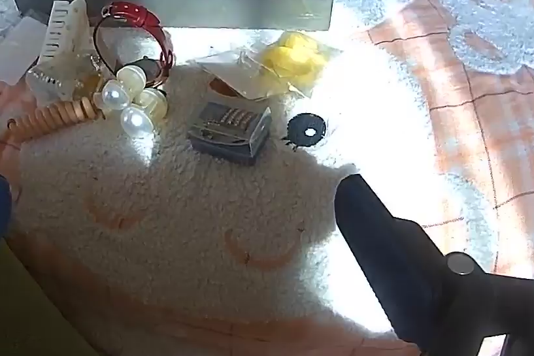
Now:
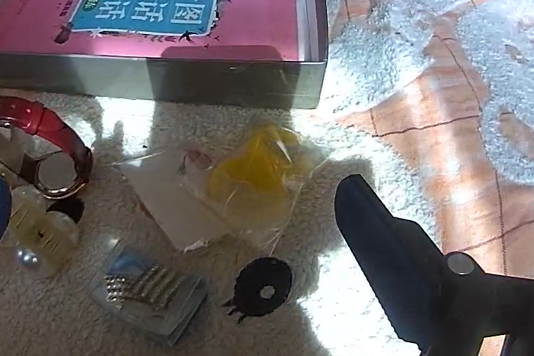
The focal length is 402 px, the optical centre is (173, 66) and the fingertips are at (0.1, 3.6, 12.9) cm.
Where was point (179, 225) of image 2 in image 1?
[245, 86]
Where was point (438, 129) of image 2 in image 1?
[418, 39]
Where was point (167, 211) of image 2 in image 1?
[235, 79]
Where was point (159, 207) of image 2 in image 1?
[228, 78]
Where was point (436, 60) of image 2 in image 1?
[415, 0]
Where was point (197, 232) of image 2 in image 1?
[258, 90]
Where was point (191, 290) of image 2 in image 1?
[261, 119]
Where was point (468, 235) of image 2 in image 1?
[447, 99]
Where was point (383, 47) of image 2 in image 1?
out of view
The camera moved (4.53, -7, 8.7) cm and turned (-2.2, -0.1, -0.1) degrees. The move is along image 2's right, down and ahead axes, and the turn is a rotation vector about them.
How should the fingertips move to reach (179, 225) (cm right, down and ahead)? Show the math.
Match in image 1: (245, 86)
Lens distortion: small
Without the rotation = (245, 86) rotated by (2.2, 0.1, 0.1) degrees = (246, 71)
Disparity in y = 71 − 225 = -154 px
Pixels from centre = 71 − 66 = 5 px
Depth = (focal length × move down − pixels from centre × move ahead) ÷ disparity = (402 × (-7) − 5 × 8.7) ÷ (-154) = (-2814 − 43.5) ÷ (-154) = -2857.5 ÷ (-154) = 18.6 cm
Right of the camera ≈ 0.3 cm
Down from the camera ≈ 7.7 cm
Offset = (right, down, depth) − fingertips = (0.3, 7.7, 18.6) − (0.1, 3.6, 12.9) = (0.2, 4.1, 5.7) cm
Would the fingertips close on that exact spot? no
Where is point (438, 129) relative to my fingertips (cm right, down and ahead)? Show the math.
Match in image 1: (418, 39)
Lens distortion: too large to triangulate
Estimated depth ≈ 19.7 cm
Right of the camera ≈ 15.6 cm
Down from the camera ≈ 3.7 cm
Offset = (right, down, depth) − fingertips = (15.6, 3.7, 19.7) − (0.1, 3.6, 12.9) = (15.5, 0.1, 6.8) cm
Would the fingertips close on that exact spot? no
